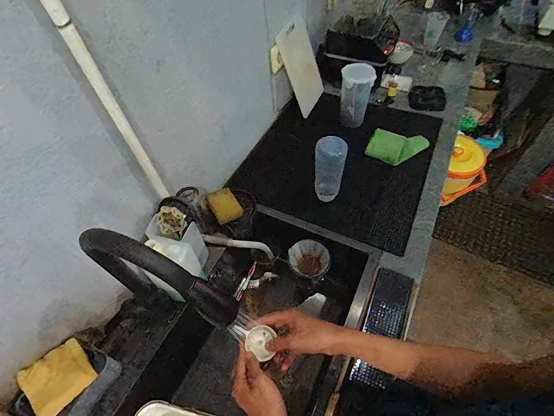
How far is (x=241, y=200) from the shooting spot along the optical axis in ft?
2.954

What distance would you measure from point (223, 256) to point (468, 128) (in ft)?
6.508

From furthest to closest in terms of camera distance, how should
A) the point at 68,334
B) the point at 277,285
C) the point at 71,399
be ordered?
the point at 277,285 → the point at 68,334 → the point at 71,399

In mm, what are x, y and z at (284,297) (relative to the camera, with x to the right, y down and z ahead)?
(23, 295, 1006)

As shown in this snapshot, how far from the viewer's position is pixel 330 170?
0.821 meters

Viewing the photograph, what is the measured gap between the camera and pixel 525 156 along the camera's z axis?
2.025 m

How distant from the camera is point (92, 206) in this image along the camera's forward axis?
567mm

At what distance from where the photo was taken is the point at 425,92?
1.207 m

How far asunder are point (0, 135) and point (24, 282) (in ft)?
0.812

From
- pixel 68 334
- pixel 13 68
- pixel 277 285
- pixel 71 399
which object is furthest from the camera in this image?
pixel 277 285

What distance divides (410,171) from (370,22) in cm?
56.5

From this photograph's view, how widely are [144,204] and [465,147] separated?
1.857 metres

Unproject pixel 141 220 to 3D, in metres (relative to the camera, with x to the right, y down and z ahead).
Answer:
(-0.304, 0.029, 0.685)

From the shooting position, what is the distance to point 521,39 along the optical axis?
149.8 cm

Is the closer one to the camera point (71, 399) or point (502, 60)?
point (71, 399)

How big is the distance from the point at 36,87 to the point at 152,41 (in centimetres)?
22.8

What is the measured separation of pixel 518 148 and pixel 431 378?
211.1 cm

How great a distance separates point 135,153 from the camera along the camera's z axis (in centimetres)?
59.4

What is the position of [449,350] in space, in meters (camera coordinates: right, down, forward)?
(0.273, 0.226, 0.484)

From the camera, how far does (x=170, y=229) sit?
2.251ft

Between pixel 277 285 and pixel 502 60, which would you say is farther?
pixel 502 60

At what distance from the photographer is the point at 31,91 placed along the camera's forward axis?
1.346ft

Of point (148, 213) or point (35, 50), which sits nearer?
point (35, 50)
